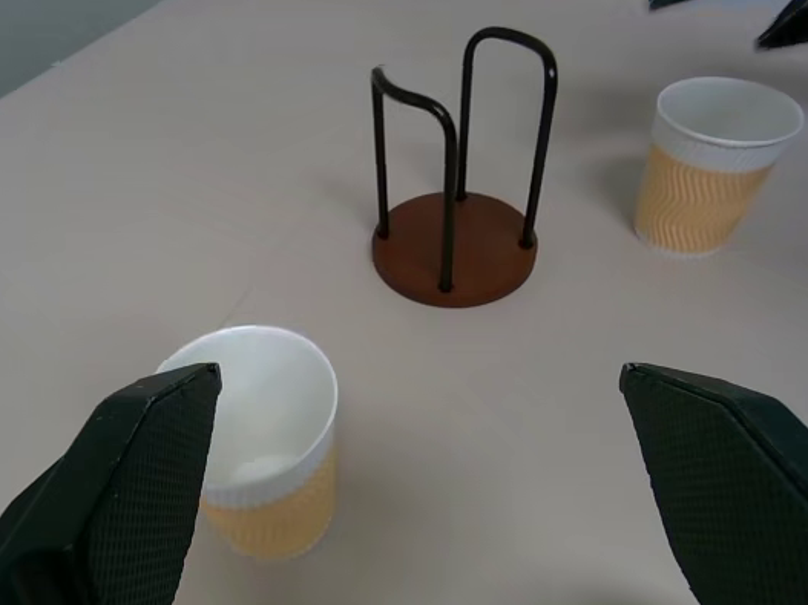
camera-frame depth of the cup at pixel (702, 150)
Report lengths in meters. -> Approx. 0.312 meters
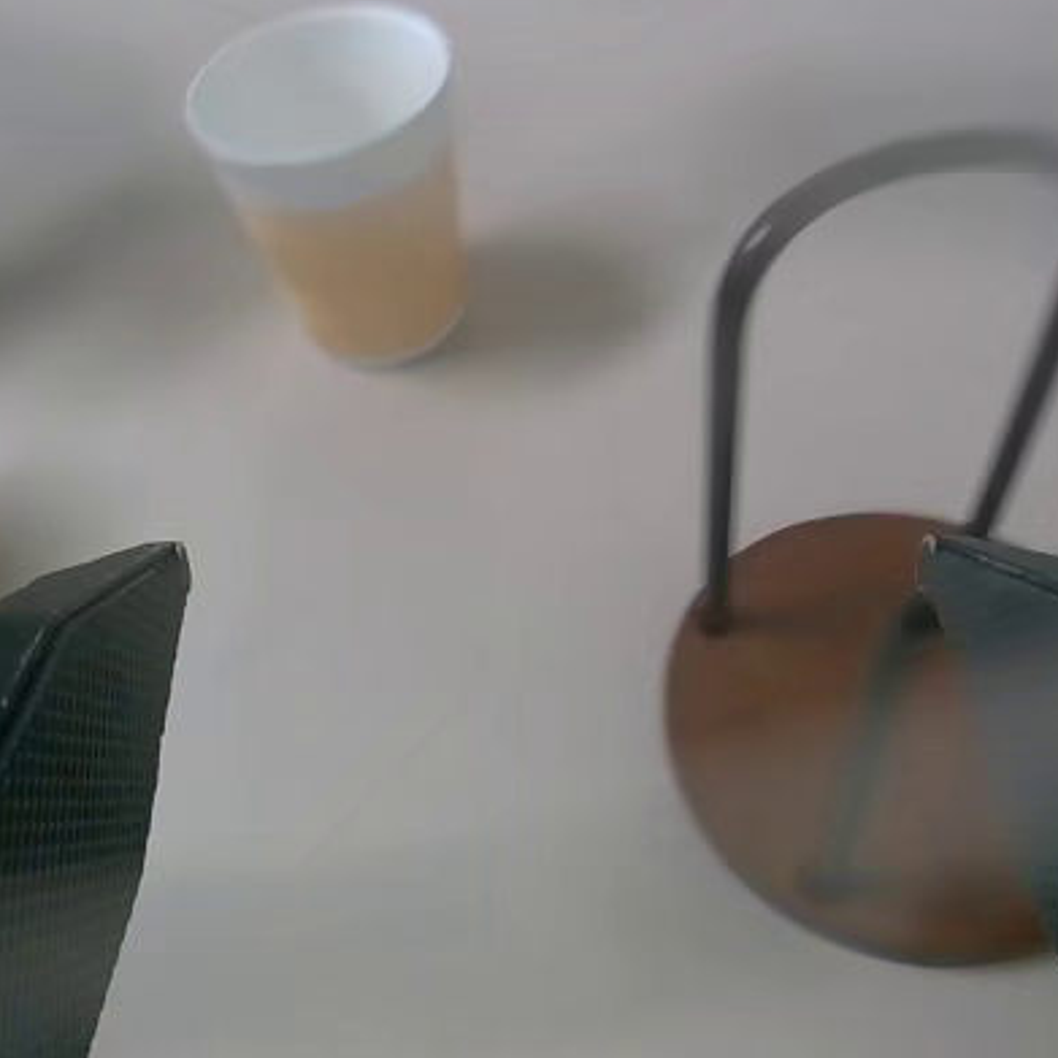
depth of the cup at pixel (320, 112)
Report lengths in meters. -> Approx. 0.308 meters
